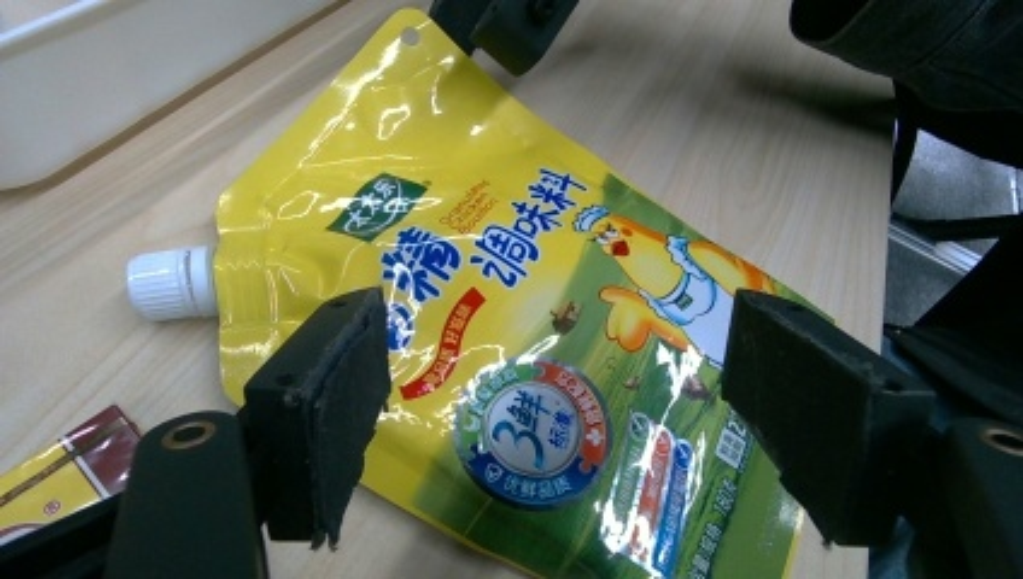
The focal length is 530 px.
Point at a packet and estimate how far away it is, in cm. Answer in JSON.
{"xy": [563, 445], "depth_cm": 14.1}
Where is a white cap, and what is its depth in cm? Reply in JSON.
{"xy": [172, 293], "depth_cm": 14.8}
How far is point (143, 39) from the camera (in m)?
0.170
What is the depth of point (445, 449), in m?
0.139
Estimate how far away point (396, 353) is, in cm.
15.2
